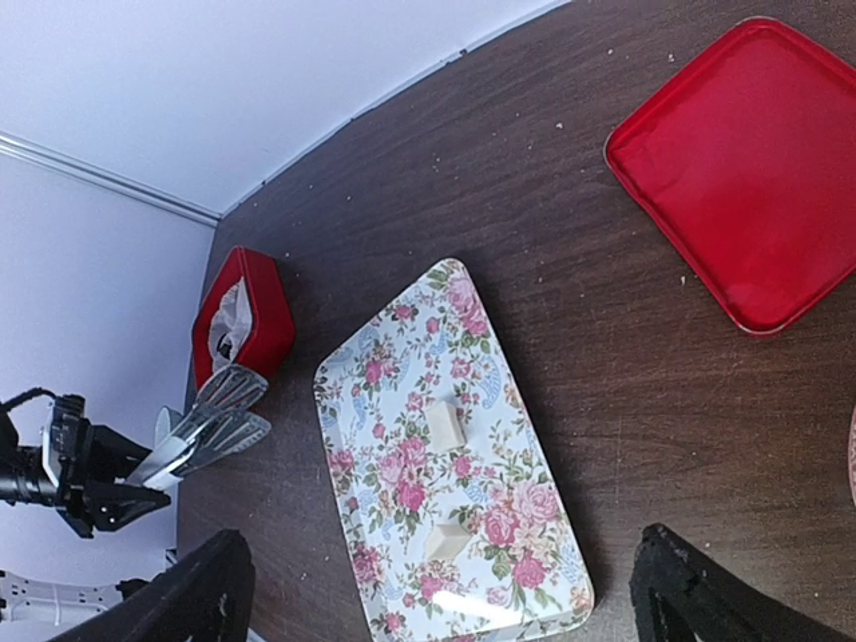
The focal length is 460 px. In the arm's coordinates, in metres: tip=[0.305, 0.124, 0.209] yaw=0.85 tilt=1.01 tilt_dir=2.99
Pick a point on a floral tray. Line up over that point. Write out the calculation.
Floral tray: pixel (518, 585)
Going straight down, the gripper lands at: (660, 502)
Offset right in the image ≈ -0.102 m
Offset up in the image ≈ -0.052 m
Image right, in the arm's axes = (cos(yaw), sin(yaw)) = (cos(0.85), sin(0.85)) = (0.660, 0.751)
Image up, in the arm's axes = (-sin(yaw), cos(yaw)) = (-0.751, 0.660)
Move = offset right × image right + offset up × image up = -0.102 × (0.660, 0.751) + (-0.052) × (-0.751, 0.660) = (-0.028, -0.111) m
New position = tip + move = (0.305, 0.124) + (-0.028, -0.111) = (0.277, 0.013) m
Distance to move = √((-0.028)² + (-0.111)²) = 0.114 m
Already lined up (within 0.02 m)? 0.114 ≥ 0.02, so no
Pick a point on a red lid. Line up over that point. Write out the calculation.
Red lid: pixel (738, 154)
Going straight down, the gripper lands at: (660, 502)
Offset right in the image ≈ 0.101 m
Offset up in the image ≈ 0.203 m
Image right, in the arm's axes = (cos(yaw), sin(yaw)) = (cos(0.85), sin(0.85)) = (0.660, 0.751)
Image up, in the arm's axes = (-sin(yaw), cos(yaw)) = (-0.751, 0.660)
Move = offset right × image right + offset up × image up = 0.101 × (0.660, 0.751) + 0.203 × (-0.751, 0.660) = (-0.086, 0.210) m
New position = tip + move = (0.305, 0.124) + (-0.086, 0.210) = (0.219, 0.334) m
Distance to move = √((-0.086)² + 0.210²) = 0.227 m
Already lined up (within 0.02 m)? 0.227 ≥ 0.02, so no
